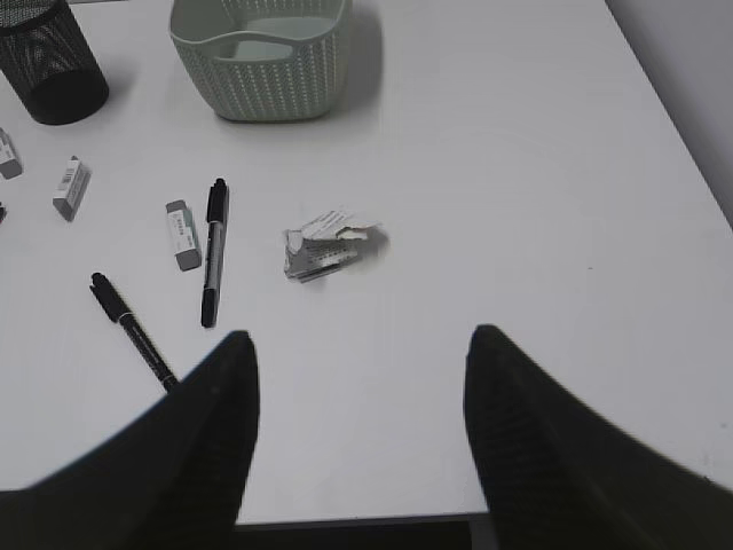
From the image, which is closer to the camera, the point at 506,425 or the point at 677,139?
the point at 506,425

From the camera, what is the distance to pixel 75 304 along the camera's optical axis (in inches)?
16.05

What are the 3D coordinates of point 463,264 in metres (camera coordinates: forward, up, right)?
(0.408, -0.008, 0.069)

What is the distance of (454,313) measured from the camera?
0.384m

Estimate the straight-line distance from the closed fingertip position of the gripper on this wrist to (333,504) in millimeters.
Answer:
226

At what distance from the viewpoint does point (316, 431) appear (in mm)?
340

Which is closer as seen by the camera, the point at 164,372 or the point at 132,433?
the point at 132,433

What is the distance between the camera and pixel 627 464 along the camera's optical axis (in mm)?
71

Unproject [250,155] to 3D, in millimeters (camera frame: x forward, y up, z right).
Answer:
(495, 86, -104)

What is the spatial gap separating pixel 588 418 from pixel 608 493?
2.0 centimetres

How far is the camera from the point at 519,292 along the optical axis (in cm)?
39.1

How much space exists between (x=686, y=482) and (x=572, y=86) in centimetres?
51.6

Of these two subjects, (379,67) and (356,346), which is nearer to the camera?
(356,346)

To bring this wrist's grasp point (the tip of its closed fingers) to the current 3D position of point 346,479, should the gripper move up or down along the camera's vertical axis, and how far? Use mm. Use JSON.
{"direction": "down", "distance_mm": 104}

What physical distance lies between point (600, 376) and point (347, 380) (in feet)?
0.518

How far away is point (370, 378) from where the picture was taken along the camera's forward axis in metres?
0.359

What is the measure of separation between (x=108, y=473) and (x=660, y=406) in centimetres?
34.4

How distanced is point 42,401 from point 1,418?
0.084 ft

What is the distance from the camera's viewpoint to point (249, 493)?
1.055 feet

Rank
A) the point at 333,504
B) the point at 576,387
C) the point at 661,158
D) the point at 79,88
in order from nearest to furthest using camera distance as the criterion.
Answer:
the point at 333,504 < the point at 576,387 < the point at 661,158 < the point at 79,88

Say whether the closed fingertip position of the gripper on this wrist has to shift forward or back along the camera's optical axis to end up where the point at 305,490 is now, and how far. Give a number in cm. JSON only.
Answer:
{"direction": "forward", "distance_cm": 19.9}

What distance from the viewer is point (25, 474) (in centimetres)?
33.5

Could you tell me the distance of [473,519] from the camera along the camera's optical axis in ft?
1.020

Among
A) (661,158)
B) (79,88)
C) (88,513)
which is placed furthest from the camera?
(79,88)

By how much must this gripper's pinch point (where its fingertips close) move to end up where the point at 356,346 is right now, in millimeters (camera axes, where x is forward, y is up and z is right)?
(252, -36, -7)

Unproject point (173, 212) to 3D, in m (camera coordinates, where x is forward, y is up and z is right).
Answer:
(0.444, 0.032, -0.154)

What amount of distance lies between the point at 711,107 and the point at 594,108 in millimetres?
91
